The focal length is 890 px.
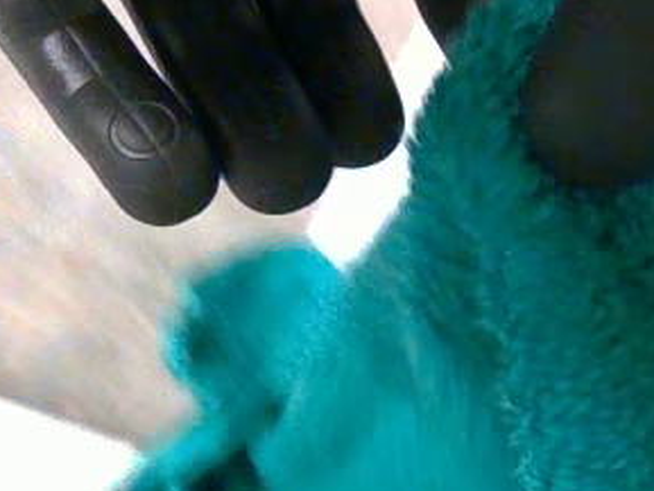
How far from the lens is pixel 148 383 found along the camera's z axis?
544mm

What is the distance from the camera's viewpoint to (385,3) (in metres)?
0.518

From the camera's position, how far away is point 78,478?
0.492 meters

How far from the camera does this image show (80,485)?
1.608ft

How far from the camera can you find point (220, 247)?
532 millimetres

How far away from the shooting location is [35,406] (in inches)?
20.72

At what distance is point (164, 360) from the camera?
541 millimetres

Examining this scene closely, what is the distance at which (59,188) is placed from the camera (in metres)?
0.499
